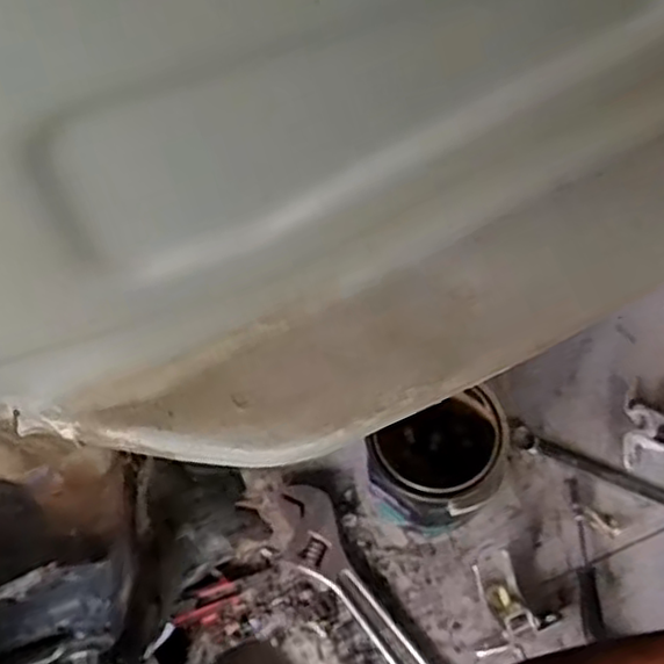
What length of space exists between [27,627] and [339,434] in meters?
0.220

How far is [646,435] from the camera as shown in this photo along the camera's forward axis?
3.146 ft

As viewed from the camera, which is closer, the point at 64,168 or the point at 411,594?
the point at 64,168

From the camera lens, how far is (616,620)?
0.877 meters

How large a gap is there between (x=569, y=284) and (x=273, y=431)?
6.3cm

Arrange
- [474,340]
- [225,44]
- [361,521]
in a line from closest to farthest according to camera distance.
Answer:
[225,44]
[474,340]
[361,521]

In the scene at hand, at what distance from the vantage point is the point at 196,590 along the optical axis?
0.897 metres

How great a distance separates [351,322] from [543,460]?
86.8 cm

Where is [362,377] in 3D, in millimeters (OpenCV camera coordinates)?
(6, 9, 147)

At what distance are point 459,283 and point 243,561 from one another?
84.6cm

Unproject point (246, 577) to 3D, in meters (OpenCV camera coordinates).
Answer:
(-0.101, 0.290, 0.915)

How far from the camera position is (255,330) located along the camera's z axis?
0.156 metres

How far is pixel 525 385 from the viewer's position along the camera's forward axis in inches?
40.33

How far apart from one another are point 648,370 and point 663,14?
3.226ft

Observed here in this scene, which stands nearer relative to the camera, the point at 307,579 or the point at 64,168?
the point at 64,168

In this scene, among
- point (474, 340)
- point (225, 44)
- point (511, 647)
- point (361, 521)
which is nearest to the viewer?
point (225, 44)

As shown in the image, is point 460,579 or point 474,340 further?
point 460,579

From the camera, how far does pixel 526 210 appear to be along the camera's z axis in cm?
14.9

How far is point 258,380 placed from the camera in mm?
153

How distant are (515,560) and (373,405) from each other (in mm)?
841

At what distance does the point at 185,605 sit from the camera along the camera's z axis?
896 millimetres

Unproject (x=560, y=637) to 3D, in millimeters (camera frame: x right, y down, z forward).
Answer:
(261, 349, 881)

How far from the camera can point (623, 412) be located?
1001mm
